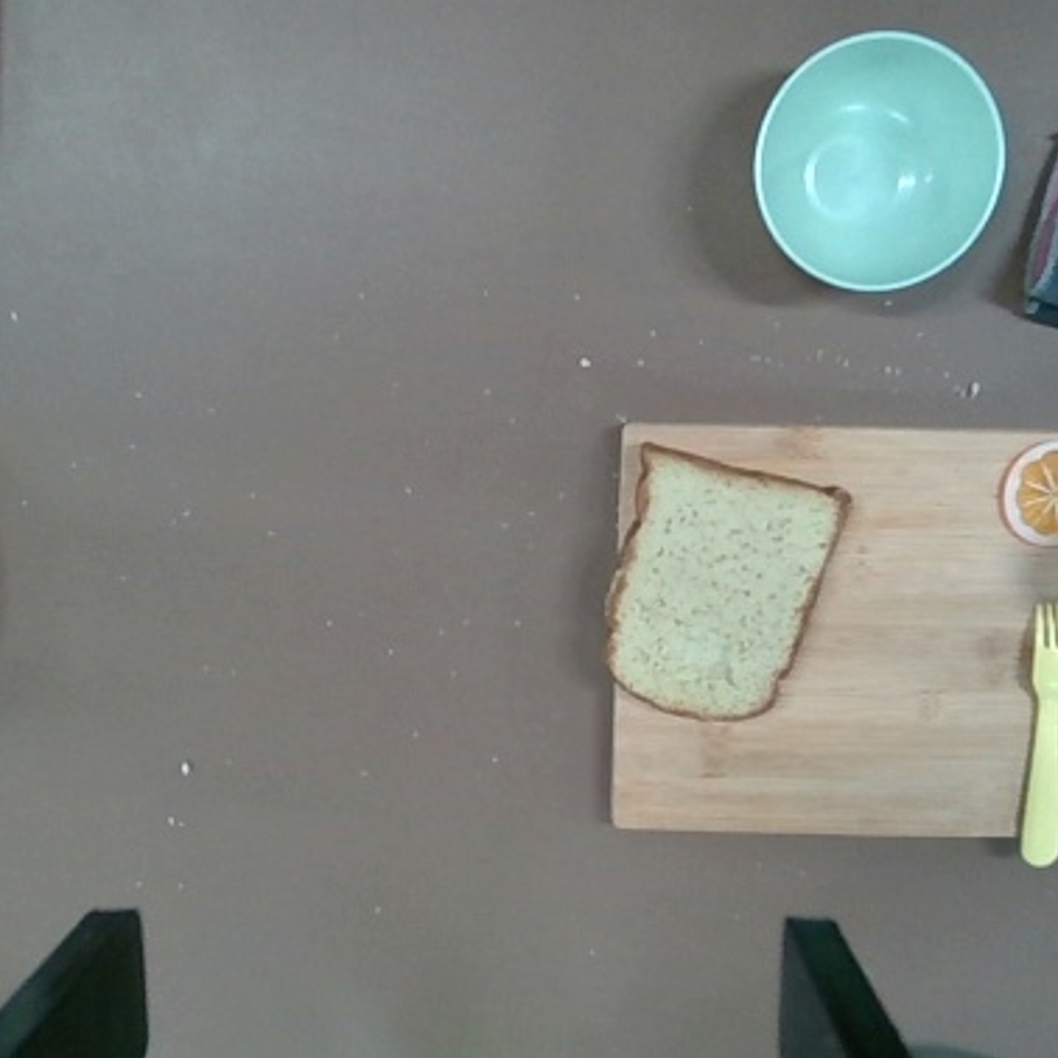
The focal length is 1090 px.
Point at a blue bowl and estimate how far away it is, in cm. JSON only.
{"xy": [883, 132], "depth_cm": 55.3}
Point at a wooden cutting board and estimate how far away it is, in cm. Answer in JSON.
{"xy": [894, 734], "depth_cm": 62.3}
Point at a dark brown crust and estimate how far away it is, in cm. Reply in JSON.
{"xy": [645, 449], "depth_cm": 58.6}
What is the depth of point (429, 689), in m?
0.642
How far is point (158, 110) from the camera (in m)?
0.579
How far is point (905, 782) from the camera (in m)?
0.629
